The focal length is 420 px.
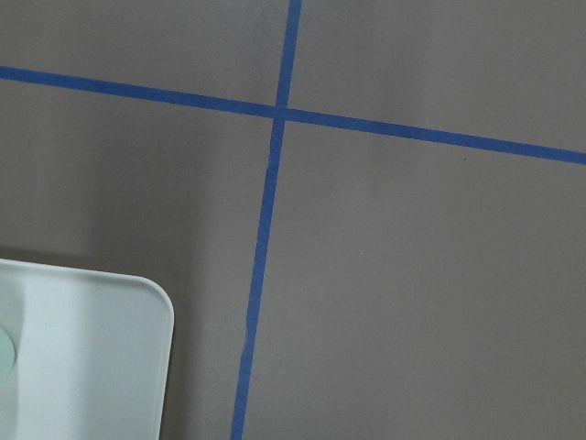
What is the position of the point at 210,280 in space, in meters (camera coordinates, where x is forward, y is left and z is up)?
(0.360, 0.071, -0.053)

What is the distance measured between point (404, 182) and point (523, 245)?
0.400ft

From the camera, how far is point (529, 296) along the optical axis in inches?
14.91

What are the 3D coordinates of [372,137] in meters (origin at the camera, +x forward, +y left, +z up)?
(0.361, -0.068, 0.070)

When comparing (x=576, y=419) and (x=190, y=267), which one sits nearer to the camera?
(x=190, y=267)

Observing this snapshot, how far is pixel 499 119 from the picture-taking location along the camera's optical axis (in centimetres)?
36.7

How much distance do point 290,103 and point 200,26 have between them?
0.097 meters

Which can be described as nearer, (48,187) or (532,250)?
(48,187)

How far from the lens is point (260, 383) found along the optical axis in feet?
1.206

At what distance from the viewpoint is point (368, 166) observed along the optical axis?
363 mm

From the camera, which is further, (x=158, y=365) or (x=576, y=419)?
(x=576, y=419)

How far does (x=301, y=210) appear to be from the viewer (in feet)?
1.185

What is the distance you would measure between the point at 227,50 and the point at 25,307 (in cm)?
27.0

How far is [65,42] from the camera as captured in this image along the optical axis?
341mm

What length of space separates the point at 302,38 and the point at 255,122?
0.263 ft

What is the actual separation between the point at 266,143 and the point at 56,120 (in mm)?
173

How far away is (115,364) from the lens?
0.355m

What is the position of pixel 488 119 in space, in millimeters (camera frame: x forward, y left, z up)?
(367, -170, 86)

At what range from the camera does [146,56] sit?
1.135 feet

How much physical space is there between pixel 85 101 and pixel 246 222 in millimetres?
164

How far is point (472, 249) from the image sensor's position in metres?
0.373
